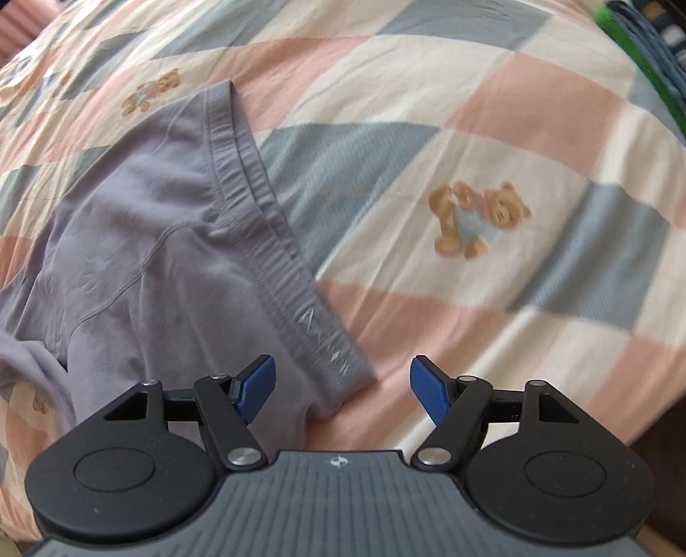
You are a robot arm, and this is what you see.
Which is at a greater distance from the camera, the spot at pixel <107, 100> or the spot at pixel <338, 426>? the spot at pixel <107, 100>
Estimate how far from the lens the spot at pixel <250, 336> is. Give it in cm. 18.8 cm
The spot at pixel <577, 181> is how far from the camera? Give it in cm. 19.5 cm
